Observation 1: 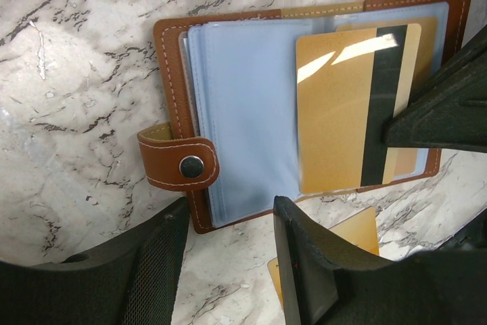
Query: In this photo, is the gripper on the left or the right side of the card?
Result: left
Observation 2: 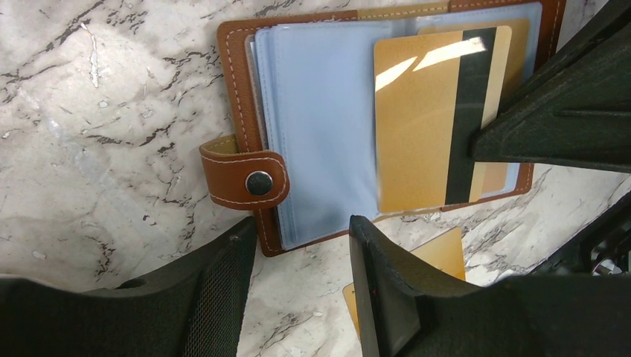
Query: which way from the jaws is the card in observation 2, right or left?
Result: right
